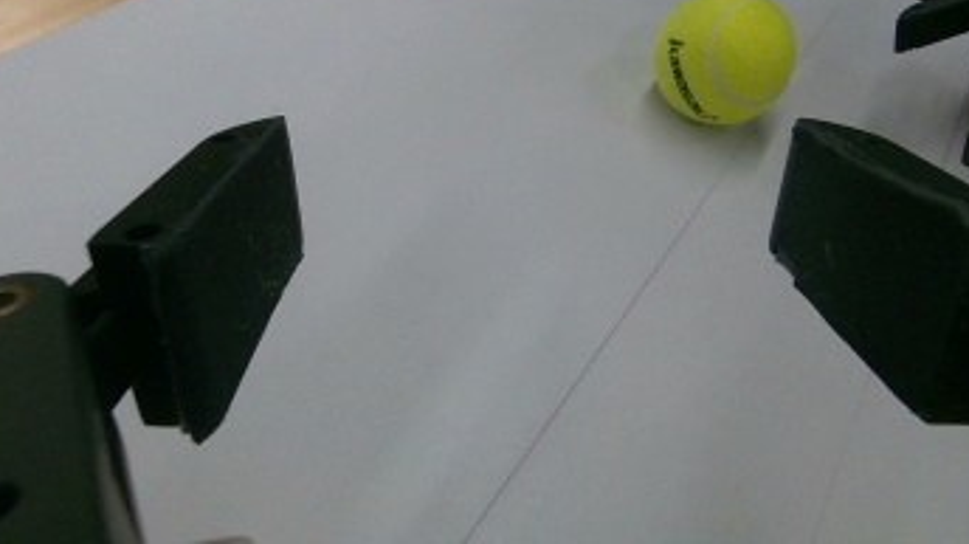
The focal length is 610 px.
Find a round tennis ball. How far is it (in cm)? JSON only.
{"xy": [728, 38], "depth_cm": 27.7}
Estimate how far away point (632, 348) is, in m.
0.24
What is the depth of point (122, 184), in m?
0.25
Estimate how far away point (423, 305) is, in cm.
23.5
